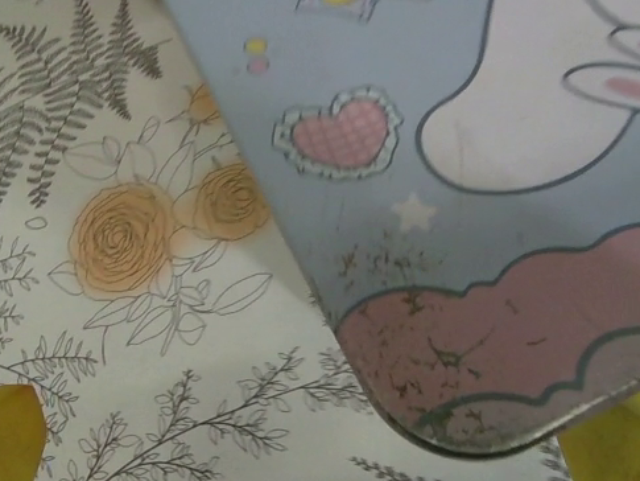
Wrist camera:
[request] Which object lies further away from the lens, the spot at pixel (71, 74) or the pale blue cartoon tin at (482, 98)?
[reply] The spot at pixel (71, 74) is deeper.
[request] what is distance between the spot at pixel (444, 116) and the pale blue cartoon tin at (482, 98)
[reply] Somewhere around 0.006 m.
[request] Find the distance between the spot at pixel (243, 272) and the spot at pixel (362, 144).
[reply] Around 0.088 m.
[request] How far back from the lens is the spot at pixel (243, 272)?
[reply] I'd say 0.157 m.
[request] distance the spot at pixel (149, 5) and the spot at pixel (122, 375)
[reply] Best guess: 0.141 m.
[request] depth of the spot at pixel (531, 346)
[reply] The camera is 0.067 m from the spot at pixel (531, 346).
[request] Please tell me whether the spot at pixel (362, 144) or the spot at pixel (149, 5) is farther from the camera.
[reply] Probably the spot at pixel (149, 5).
